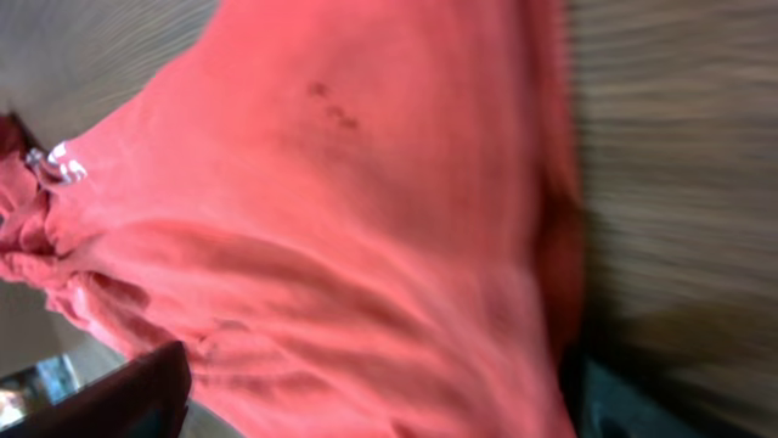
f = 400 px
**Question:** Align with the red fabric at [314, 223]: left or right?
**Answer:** Hmm, left.

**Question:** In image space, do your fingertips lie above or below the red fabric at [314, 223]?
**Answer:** In the photo, the fingertips are below the red fabric at [314, 223].

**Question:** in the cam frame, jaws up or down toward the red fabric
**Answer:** Up.

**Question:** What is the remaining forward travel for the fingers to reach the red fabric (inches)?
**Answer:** Close to 2.0 inches.

